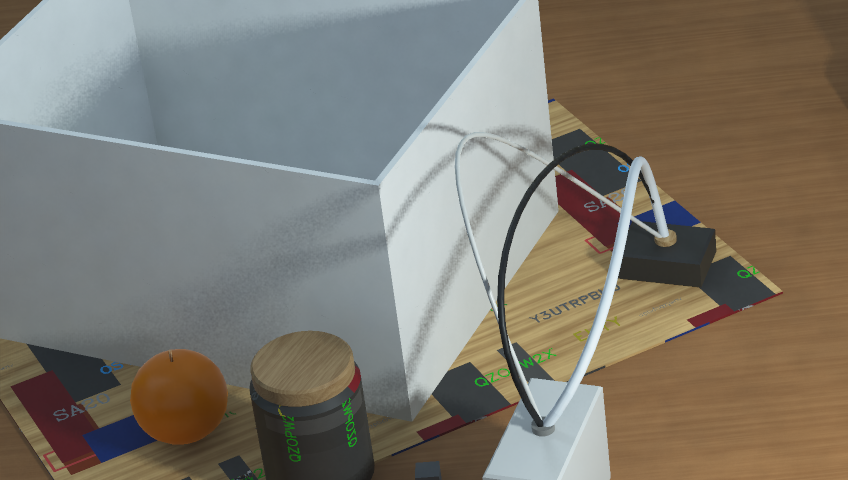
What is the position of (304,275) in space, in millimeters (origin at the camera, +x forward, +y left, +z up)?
(1988, 91, -27)

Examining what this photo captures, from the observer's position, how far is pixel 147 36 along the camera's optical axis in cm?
232.5

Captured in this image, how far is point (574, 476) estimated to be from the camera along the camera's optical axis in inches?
72.75

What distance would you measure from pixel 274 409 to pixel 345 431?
0.183 feet

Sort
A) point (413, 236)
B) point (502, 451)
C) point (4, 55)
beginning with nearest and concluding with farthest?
point (502, 451)
point (413, 236)
point (4, 55)

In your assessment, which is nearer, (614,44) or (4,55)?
(4,55)

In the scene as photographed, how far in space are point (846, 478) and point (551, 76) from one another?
63.8 cm

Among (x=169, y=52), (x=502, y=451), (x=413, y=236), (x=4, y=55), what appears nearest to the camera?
(x=502, y=451)

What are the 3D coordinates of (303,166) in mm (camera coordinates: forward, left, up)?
(2334, 107, 66)

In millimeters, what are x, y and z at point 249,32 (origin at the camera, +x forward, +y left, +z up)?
(2272, 151, 180)

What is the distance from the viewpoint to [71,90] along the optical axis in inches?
88.47

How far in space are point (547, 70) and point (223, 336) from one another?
52.3 centimetres

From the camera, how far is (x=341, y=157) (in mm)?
2308

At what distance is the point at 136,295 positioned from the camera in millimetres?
2080

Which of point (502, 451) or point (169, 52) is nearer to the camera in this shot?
point (502, 451)

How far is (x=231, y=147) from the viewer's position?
235.8cm

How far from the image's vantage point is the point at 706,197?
2241mm

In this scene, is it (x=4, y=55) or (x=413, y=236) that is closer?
(x=413, y=236)

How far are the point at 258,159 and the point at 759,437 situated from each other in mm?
597

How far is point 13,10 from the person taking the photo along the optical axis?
2.655 meters

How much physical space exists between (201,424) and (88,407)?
0.423ft

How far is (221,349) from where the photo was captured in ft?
6.801

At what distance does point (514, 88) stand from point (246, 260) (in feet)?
0.892
